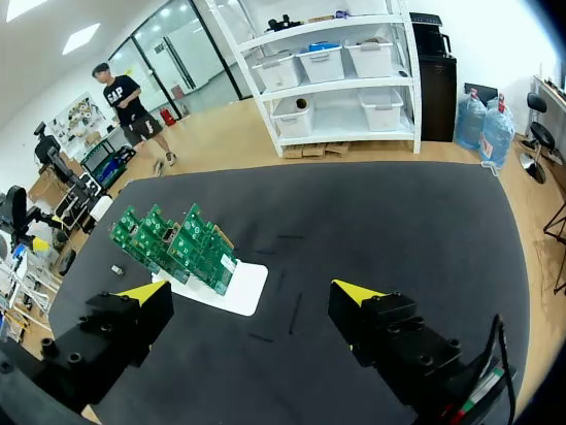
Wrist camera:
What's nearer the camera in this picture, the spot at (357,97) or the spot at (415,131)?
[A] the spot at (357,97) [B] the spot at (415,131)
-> B
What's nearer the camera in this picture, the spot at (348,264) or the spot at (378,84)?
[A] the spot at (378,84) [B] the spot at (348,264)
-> B
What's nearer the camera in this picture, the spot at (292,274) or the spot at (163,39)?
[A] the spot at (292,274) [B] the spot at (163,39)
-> A
